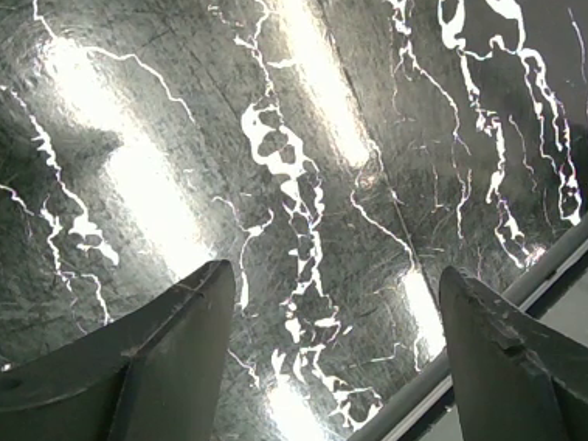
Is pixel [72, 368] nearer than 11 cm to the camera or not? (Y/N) Y
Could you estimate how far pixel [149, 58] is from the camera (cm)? 25 cm
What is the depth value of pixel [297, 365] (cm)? 33 cm
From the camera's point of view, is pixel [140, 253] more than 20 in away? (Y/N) N
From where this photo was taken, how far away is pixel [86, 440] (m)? 0.07 m
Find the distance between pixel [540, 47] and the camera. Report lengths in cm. 37 cm
